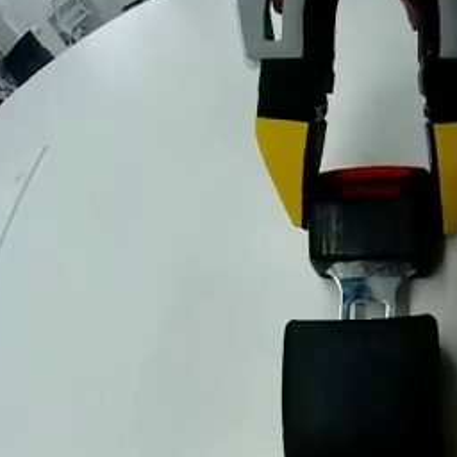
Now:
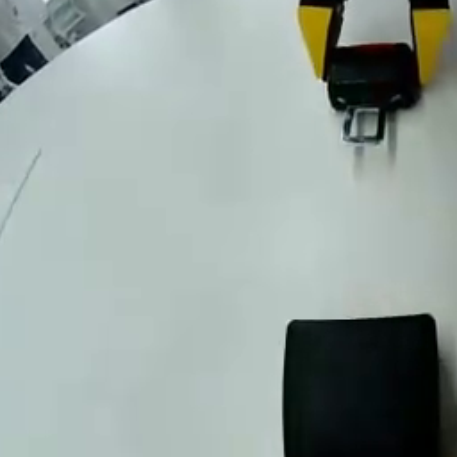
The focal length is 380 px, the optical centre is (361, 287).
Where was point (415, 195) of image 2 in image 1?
hidden
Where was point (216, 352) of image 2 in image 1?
[219, 351]
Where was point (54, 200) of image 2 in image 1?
[58, 199]
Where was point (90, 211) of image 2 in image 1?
[94, 210]
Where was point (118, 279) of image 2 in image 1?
[122, 277]
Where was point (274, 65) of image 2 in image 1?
hidden
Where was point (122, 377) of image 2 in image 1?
[126, 375]
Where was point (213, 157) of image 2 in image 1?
[216, 156]
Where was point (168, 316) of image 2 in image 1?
[172, 315]
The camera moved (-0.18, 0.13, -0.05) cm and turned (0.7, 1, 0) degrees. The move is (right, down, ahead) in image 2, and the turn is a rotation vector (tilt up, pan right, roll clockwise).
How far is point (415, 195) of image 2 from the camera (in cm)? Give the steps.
Match in image 1: hidden, so can't triangulate
Depth by eye ≈ 17.5 cm
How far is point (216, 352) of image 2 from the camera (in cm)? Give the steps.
Match in image 1: (219, 351)
Lens distortion: too large to triangulate
Depth by eye ≈ 15.7 cm
